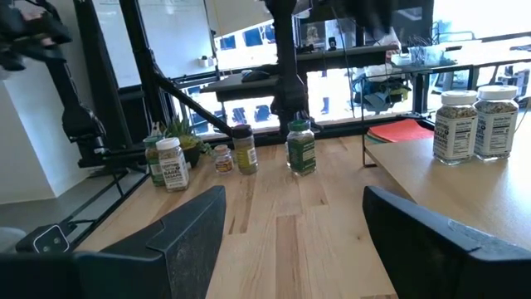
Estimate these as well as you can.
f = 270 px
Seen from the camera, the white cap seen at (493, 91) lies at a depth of 38.4 centimetres.
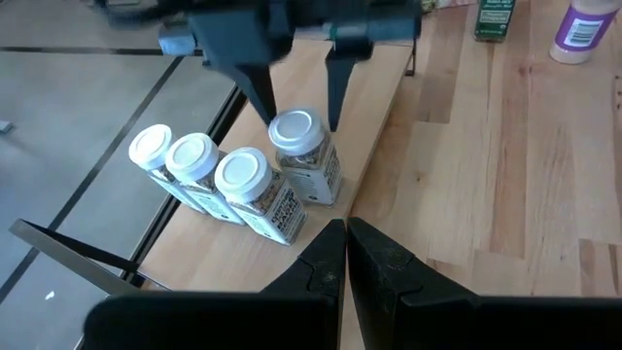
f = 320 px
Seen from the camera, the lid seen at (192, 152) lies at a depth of 27.0 centimetres.
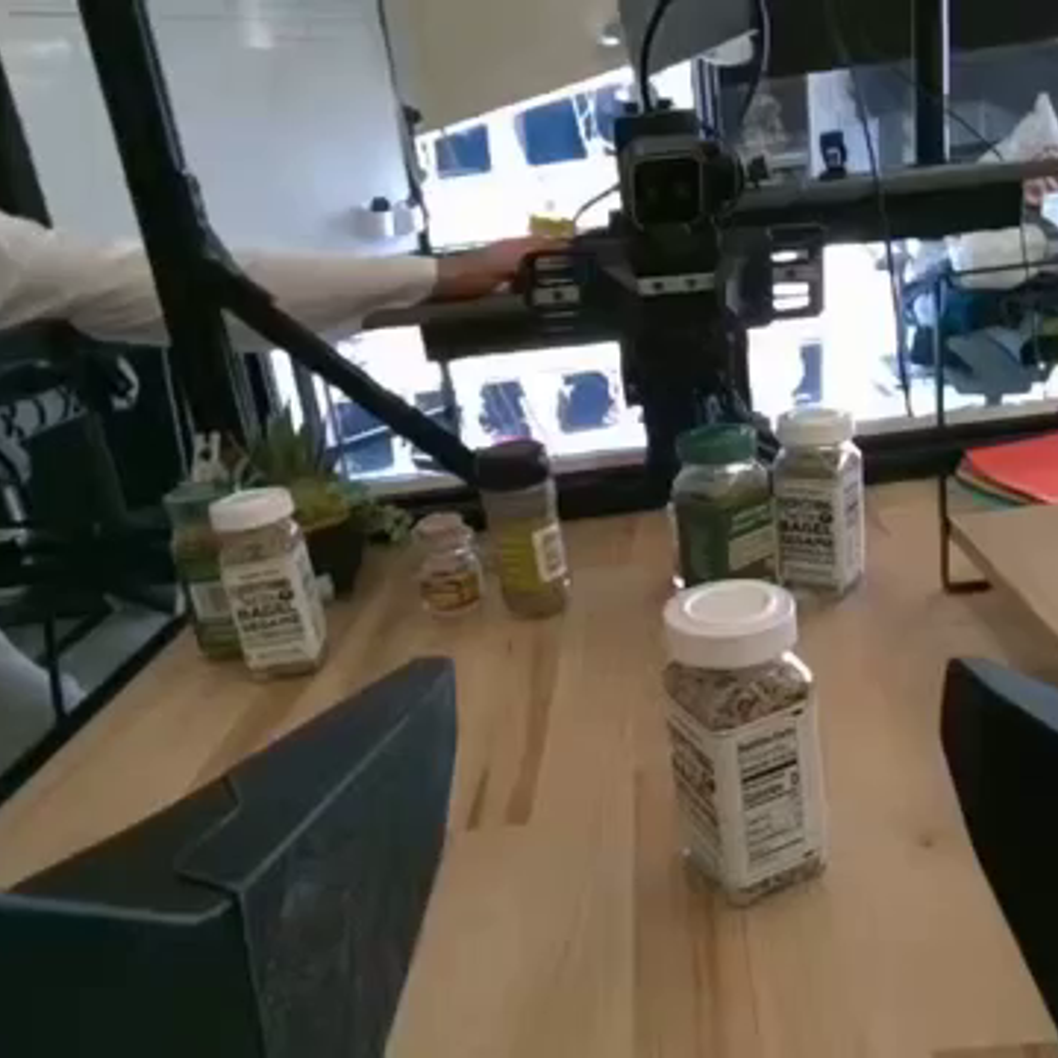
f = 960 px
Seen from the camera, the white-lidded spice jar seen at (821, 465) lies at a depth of 54.5 centimetres.
